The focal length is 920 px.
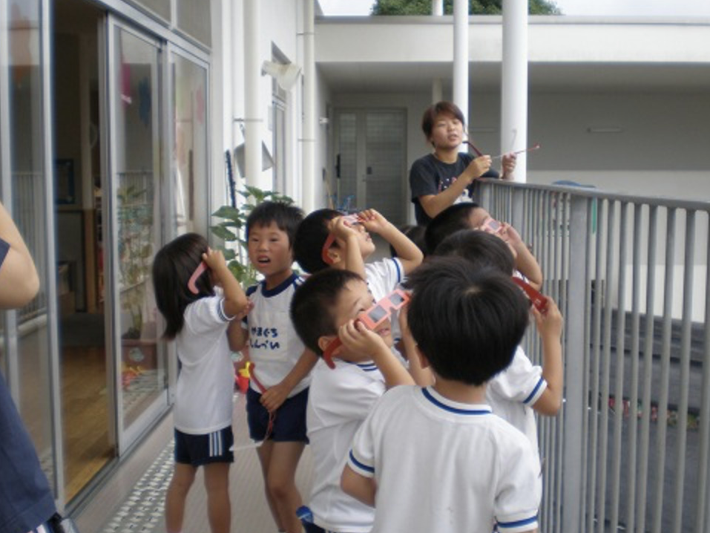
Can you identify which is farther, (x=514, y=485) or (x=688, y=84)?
(x=688, y=84)

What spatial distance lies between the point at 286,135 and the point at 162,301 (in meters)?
7.05

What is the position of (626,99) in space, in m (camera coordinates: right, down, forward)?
(4.94, -3.03, 16.85)

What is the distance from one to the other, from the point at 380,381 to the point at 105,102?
247cm

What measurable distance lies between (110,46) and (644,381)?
307 cm

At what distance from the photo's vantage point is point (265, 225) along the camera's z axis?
3004 millimetres

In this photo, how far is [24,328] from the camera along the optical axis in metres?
3.27

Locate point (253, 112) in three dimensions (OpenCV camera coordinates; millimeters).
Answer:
(-690, -1045, 6308)

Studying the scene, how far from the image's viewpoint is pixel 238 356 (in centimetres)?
610

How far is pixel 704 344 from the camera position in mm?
1540

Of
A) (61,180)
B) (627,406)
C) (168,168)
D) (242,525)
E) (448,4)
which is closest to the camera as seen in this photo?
(627,406)

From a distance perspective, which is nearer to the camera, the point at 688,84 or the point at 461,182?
the point at 461,182

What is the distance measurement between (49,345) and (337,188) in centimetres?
1386

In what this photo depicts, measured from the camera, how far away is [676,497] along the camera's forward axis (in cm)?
163

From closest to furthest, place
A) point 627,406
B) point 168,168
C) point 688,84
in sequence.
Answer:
point 627,406, point 168,168, point 688,84

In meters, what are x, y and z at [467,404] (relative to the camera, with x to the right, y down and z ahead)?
(0.20, 0.25, 1.68)

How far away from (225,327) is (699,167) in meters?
15.8

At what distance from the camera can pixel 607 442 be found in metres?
2.14

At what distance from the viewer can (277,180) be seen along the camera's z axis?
9360mm

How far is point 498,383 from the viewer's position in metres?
2.17

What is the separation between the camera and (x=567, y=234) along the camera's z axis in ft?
8.69

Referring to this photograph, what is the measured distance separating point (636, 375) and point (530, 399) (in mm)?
336
